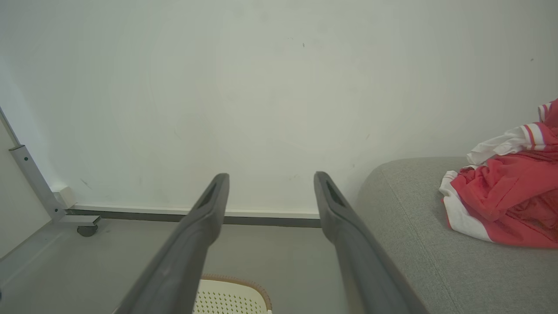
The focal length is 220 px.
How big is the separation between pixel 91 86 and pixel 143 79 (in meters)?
0.185

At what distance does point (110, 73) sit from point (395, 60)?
0.778 metres

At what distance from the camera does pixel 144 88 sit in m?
0.611

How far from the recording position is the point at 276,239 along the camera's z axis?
747mm

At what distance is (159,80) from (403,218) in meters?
0.690

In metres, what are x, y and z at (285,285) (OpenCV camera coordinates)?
(0.017, 0.314, 0.591)

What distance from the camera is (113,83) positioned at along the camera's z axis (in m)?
0.615

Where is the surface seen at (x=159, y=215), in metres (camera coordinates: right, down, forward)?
(-0.471, 0.164, 0.829)

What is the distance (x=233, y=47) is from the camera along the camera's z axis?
538mm

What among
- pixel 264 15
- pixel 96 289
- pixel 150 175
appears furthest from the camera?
pixel 150 175

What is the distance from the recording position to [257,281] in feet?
1.997

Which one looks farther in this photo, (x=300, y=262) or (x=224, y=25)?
(x=300, y=262)

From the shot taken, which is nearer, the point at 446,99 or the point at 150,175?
the point at 446,99

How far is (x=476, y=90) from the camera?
51.3 centimetres

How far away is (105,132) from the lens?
0.692 m

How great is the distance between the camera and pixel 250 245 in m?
0.729

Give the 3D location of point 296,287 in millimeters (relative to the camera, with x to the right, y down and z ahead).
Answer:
(47, 314, 584)

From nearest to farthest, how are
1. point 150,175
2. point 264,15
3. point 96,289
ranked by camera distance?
point 264,15
point 96,289
point 150,175

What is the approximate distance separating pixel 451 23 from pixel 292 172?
53.2 centimetres

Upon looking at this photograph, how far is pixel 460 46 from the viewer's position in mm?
475

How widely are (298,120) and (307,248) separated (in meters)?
0.409

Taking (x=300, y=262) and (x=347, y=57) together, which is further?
(x=300, y=262)

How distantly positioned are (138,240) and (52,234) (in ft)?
1.197
